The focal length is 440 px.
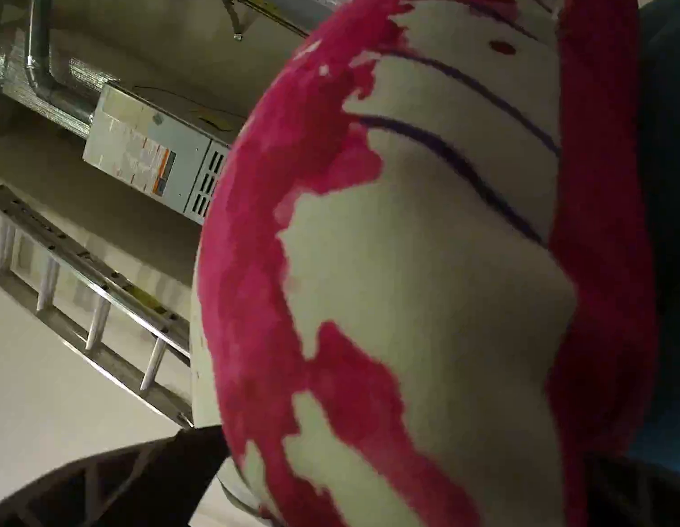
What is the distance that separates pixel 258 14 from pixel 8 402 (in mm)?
2446

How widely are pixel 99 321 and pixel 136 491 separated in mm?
2005

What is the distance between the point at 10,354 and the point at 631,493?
2.71 meters

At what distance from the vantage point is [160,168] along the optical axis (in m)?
1.80

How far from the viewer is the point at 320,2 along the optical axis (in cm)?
170.5

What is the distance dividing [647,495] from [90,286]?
196.3 centimetres

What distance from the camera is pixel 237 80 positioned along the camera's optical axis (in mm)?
2356

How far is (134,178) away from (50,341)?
3.034ft

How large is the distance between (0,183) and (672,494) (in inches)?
99.05

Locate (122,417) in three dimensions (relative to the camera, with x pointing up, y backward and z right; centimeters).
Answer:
(-76.1, -211.8, -111.7)

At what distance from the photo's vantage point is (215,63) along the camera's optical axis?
234.3 centimetres

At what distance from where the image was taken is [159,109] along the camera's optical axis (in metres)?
1.74

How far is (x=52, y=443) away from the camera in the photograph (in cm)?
226.2

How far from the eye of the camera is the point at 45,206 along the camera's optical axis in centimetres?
192.0

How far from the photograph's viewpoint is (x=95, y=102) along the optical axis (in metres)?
1.90

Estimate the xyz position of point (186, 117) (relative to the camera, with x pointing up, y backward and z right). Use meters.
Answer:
(0.598, -1.811, -0.626)

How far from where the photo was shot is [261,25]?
2.24 m

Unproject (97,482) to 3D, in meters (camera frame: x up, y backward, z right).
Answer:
(-0.039, -0.074, -0.045)
